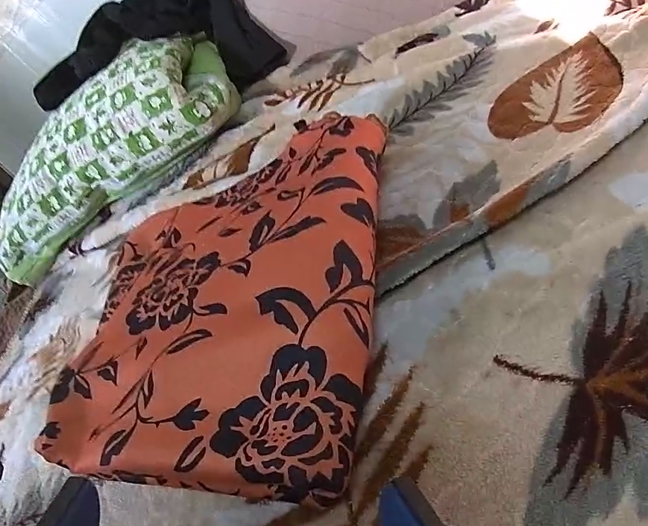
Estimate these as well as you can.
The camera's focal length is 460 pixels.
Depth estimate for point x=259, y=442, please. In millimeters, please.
183
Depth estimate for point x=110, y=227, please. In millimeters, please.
601
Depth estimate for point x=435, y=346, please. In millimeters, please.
223
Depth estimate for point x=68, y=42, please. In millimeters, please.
923
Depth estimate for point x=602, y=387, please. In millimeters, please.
162
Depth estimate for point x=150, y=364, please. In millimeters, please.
254
